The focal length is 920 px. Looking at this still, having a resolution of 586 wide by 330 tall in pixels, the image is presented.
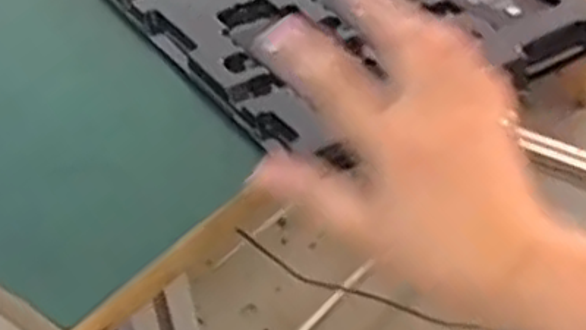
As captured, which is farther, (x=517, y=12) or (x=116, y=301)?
(x=517, y=12)

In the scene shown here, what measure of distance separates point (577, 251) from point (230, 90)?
20.9 cm

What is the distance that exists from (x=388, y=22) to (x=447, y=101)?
0.048m

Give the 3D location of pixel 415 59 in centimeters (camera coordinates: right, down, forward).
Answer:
(5.4, -4.6, 39.9)

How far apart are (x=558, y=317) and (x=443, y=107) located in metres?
0.098

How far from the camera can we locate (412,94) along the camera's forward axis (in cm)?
39.2

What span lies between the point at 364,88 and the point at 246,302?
102.1cm

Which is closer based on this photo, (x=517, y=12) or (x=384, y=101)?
(x=384, y=101)

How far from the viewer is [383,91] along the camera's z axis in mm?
390

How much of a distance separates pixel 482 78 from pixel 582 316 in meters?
0.115

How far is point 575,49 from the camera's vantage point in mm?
525

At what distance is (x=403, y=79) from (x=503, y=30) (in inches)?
6.10

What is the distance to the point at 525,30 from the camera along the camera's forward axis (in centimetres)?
52.1

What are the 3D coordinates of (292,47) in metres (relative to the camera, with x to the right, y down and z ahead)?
(0.000, -0.052, 0.404)

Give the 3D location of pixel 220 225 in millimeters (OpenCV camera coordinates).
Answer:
(-34, 28, 439)

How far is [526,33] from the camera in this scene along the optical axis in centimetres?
51.9

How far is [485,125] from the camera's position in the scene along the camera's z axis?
40.3 centimetres

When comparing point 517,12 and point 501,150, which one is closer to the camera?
point 501,150

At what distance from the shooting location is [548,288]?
0.372 m

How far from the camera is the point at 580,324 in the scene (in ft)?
1.195

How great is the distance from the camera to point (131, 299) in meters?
0.404
